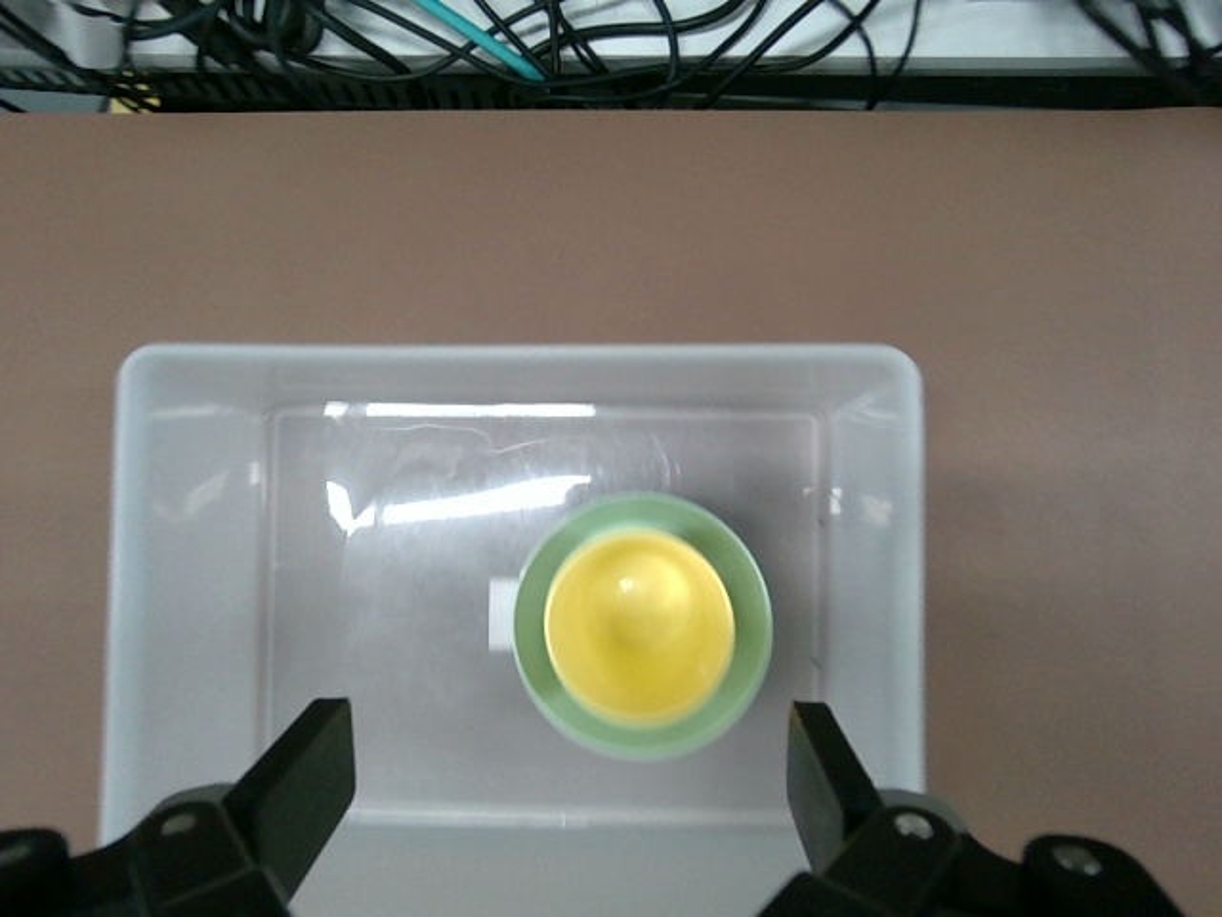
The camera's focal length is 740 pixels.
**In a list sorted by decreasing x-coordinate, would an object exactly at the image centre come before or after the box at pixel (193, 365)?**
Before.

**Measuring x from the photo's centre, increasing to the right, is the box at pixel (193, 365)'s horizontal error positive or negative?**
Negative.

